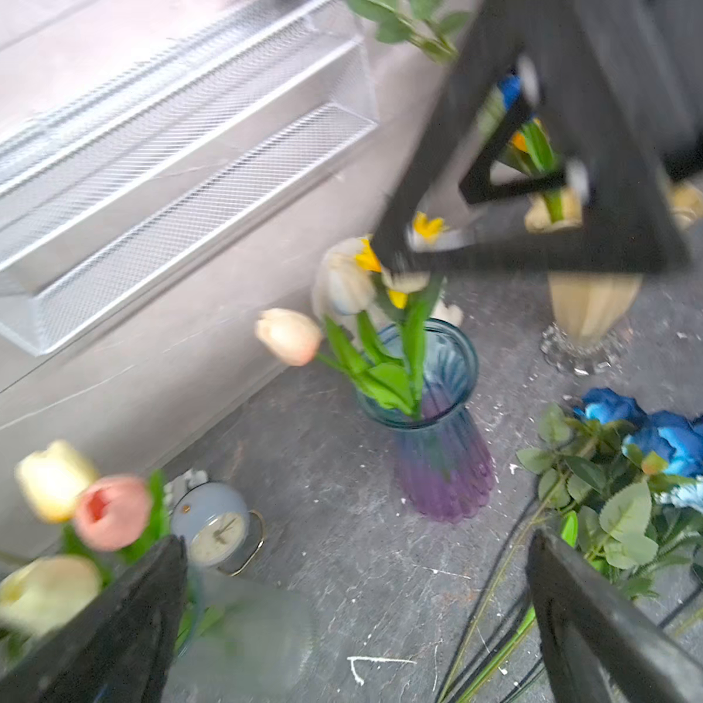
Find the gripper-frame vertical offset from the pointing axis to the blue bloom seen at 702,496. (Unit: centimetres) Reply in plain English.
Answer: Move the gripper 18.0 cm down.
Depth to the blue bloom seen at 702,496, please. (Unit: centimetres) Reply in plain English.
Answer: About 33.8 cm from the camera.
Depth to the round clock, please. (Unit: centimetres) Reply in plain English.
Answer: Roughly 45.9 cm from the viewpoint.
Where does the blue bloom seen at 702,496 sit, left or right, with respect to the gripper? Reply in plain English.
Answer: Going by the photo, right.
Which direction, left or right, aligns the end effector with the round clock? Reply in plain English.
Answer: left
